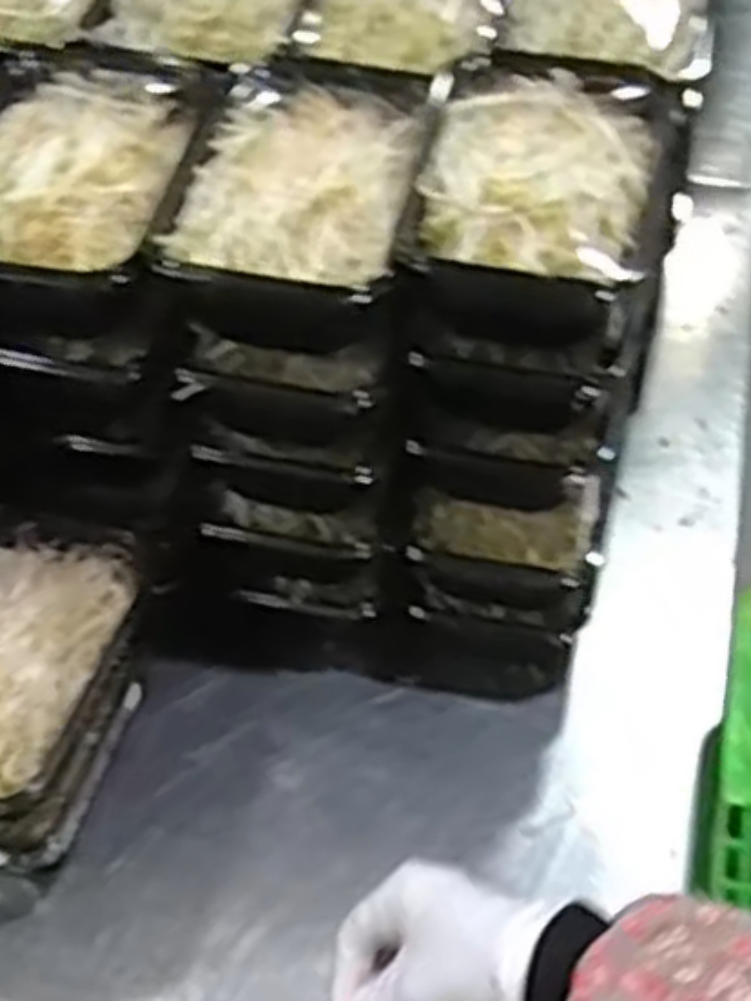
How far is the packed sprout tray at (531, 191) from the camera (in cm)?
65.6
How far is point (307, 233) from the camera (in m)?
0.64
